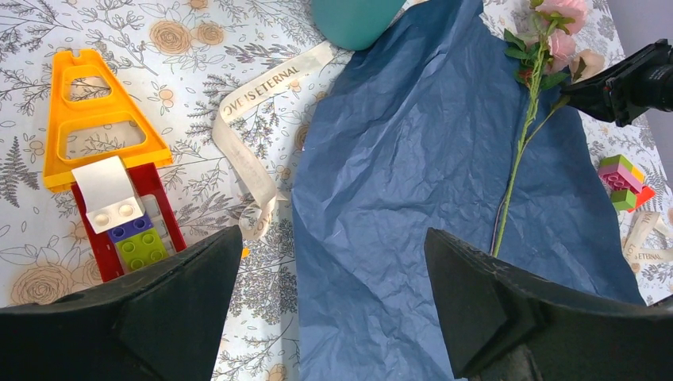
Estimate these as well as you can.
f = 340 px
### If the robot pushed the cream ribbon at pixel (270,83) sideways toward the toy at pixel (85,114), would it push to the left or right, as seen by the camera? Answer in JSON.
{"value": "left"}

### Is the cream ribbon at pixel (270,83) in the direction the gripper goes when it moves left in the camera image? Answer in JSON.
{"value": "yes"}

